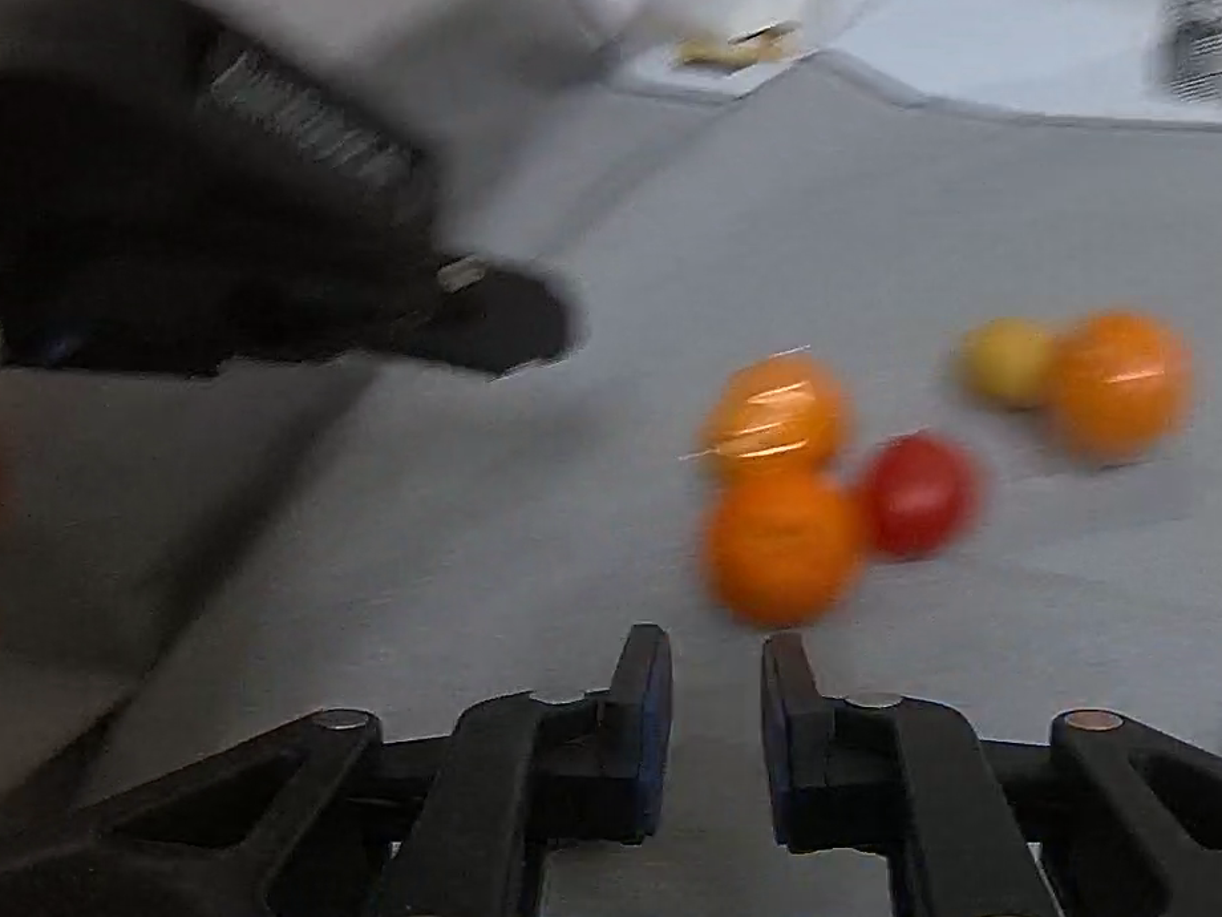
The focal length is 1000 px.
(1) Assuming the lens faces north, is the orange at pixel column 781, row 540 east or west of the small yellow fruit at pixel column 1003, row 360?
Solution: West.
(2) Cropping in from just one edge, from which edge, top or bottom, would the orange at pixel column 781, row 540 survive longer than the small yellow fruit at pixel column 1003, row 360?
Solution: Top.
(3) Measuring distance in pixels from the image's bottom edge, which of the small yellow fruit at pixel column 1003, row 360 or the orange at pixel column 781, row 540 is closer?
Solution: The orange.
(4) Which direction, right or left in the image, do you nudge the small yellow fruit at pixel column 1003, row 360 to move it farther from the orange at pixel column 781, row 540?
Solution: Right.
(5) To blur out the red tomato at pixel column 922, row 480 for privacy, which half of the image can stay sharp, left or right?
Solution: Left.
